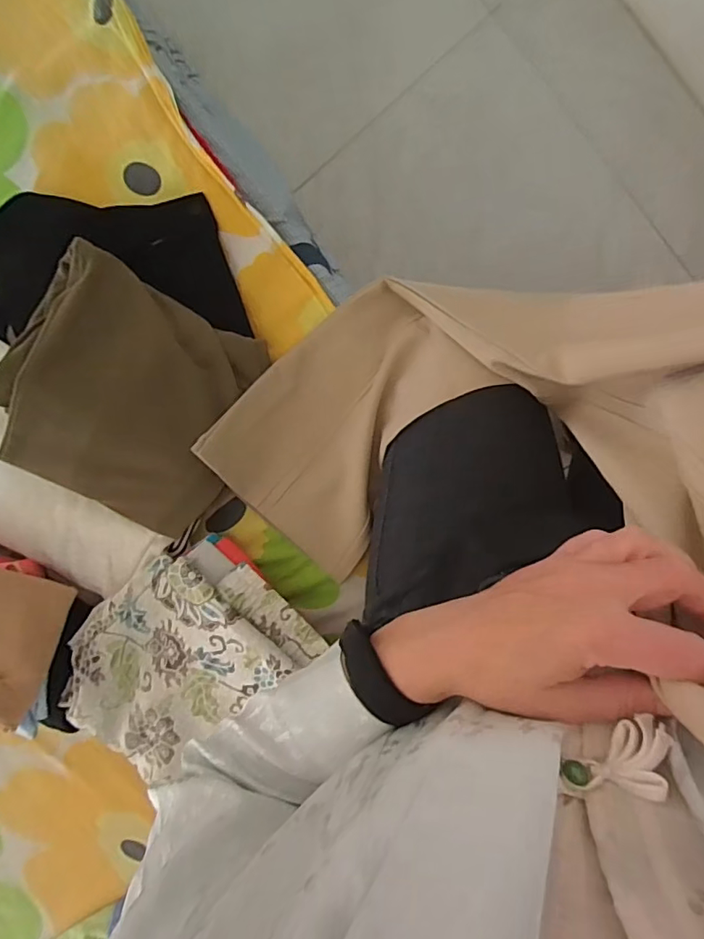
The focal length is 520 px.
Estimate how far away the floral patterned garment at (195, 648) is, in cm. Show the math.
Edge pixels: (78, 730), (262, 577)
Real size ≈ 28.5 cm
Apparent size = √((262 − 78)² + (730 − 577)²) = 239 px
Depth = focal length × real size ÷ apparent size = 520 × 28.5 ÷ 239 = 62.0 cm
